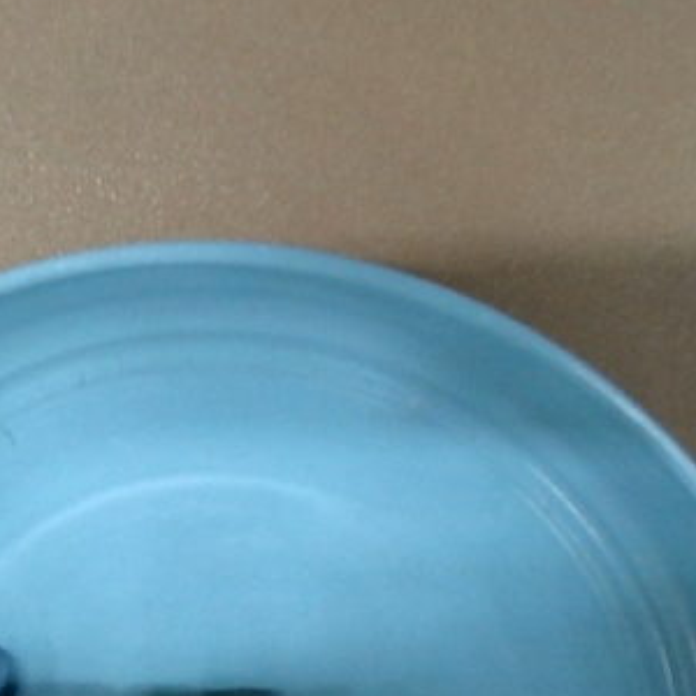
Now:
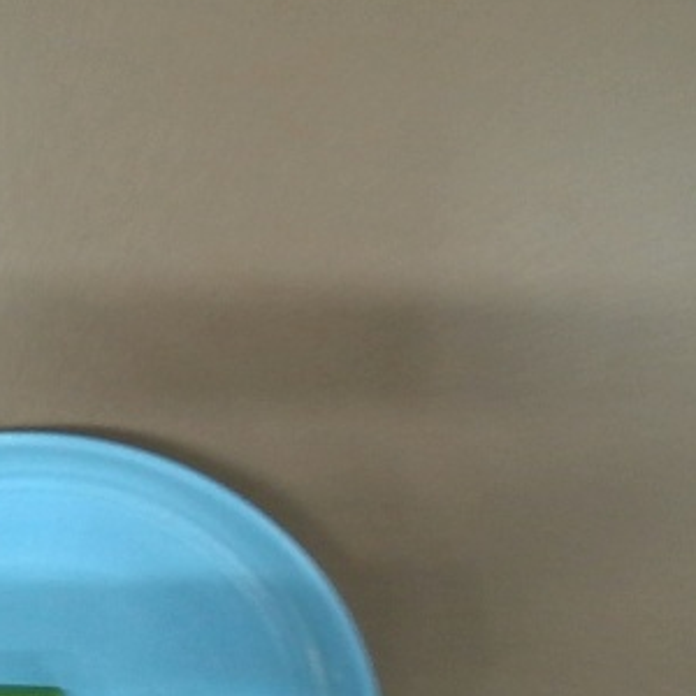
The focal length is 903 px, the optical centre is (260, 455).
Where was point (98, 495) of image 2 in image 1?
[317, 370]
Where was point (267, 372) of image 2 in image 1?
[606, 150]
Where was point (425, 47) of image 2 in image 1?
out of view
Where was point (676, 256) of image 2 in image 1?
out of view
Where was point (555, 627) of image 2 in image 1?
out of view
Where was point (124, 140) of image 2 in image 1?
out of view
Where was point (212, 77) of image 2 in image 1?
out of view
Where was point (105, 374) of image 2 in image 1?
[323, 170]
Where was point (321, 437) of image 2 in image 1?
out of view
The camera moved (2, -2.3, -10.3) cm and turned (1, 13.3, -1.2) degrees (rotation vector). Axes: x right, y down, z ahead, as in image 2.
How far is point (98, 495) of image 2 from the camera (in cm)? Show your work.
Same point in image 1: (317, 370)
Lens distortion: small
Without the rotation = (317, 370) rotated by (-1, -13.3, 1.2) degrees = (108, 384)
Shift in y = 384 - 495 = -111 px
Pixels from centre = 384 - 455 = -71 px
Depth = (focal length * move down - pixels from centre * move ahead) / shift = (903 * (-2.3) - (-71) * (-10.3)) / (-111) = (-2076.9 - 731.3) / (-111) = -2808.2 / (-111) = 25.3 cm
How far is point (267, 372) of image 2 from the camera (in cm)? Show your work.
Same point in image 1: (606, 150)
Lens distortion: small
Without the rotation = (606, 150) rotated by (-1, -13.3, 1.2) degrees = (386, 189)
Shift in y = 189 - 372 = -183 px
Pixels from centre = 189 - 455 = -266 px
Depth = (focal length * move down - pixels from centre * move ahead) / shift = (903 * (-2.3) - (-266) * (-10.3)) / (-183) = (-2076.9 - 2739.8) / (-183) = -4816.7 / (-183) = 26.3 cm
